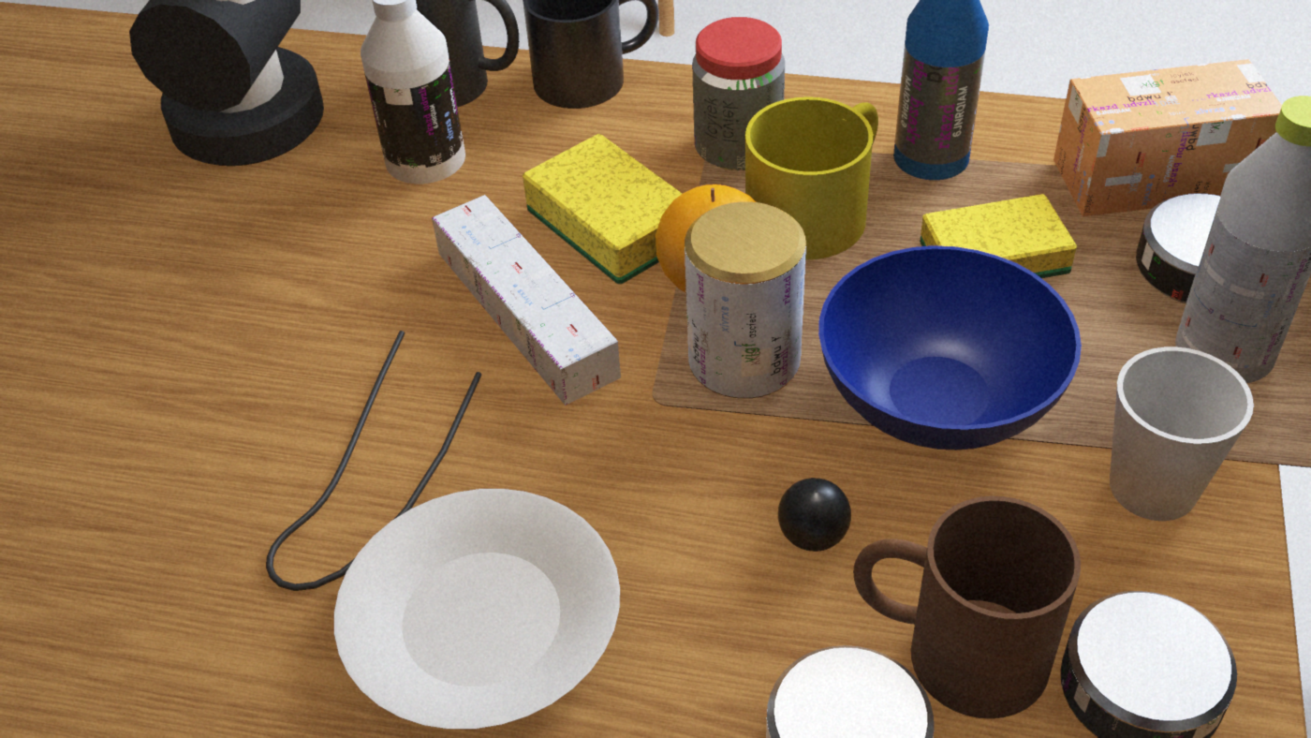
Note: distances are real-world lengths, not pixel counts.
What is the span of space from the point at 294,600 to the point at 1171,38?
2.094m

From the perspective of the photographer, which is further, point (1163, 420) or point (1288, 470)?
point (1288, 470)

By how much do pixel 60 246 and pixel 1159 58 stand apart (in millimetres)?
1938

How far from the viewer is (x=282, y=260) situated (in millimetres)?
1037

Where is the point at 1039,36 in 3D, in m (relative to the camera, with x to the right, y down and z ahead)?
(0.671, -0.579, 2.485)

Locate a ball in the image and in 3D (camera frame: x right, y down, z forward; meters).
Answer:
(814,514), at (0.090, 0.083, 0.810)

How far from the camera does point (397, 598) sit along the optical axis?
0.820 metres

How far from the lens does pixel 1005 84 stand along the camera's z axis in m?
2.393

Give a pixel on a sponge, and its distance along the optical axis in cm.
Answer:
(1007, 233), 98.3 cm

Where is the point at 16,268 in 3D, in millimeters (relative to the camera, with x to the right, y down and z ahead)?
(-468, -74, 1043)

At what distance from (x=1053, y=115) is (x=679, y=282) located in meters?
0.363

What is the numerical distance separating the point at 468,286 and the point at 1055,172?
445 mm

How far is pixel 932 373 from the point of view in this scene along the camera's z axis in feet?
3.039

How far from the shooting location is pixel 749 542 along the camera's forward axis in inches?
33.28

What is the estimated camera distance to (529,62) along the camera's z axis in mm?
1197

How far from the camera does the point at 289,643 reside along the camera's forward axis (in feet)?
2.658

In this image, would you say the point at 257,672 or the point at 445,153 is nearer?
the point at 257,672

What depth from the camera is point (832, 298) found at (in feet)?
2.958

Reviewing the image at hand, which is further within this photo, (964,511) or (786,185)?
(786,185)
